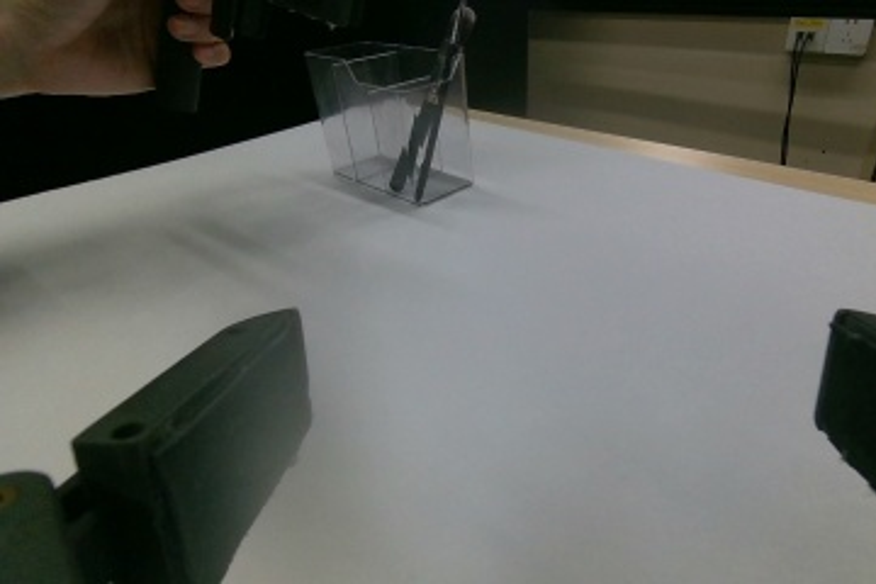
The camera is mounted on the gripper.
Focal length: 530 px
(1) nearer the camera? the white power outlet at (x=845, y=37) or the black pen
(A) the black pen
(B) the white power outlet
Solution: A
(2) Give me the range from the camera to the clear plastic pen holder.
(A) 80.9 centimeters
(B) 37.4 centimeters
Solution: B
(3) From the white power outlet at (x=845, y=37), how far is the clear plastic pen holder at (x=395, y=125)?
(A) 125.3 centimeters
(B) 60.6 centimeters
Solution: A
